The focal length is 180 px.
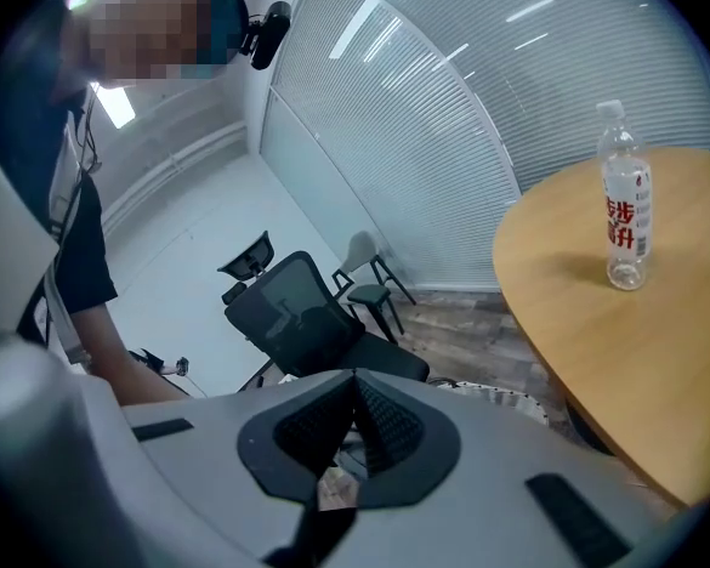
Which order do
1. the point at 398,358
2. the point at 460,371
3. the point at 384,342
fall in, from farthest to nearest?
the point at 460,371
the point at 384,342
the point at 398,358

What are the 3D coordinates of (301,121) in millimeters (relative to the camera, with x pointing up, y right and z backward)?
(1381, -463, -1238)

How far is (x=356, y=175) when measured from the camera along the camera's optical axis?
4.293ft

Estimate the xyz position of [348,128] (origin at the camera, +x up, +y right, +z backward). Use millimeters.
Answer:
(1066, -47, -1035)

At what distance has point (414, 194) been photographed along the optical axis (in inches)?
42.96

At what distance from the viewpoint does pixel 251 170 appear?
2.084 m

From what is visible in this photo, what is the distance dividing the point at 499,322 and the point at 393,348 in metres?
0.738

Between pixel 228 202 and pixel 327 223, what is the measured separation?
4.450ft

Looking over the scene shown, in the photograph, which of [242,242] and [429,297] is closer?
[429,297]

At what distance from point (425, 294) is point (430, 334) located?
1.547 feet

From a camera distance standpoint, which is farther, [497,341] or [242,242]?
[242,242]

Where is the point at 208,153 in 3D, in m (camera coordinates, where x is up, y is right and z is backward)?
(1.681, -1.912, -1.712)

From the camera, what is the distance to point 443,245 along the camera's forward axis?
1.204 m

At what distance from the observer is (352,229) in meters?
1.830

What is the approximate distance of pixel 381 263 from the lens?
1.327 m

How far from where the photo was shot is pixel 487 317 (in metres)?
1.006

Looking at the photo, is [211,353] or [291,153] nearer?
[291,153]

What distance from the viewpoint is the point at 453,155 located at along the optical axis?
760mm

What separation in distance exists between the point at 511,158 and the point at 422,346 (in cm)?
117.9

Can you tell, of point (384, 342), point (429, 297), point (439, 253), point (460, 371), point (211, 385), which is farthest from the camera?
point (211, 385)

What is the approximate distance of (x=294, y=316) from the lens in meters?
0.876

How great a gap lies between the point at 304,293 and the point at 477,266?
1.113 metres

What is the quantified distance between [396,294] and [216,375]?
2.496m
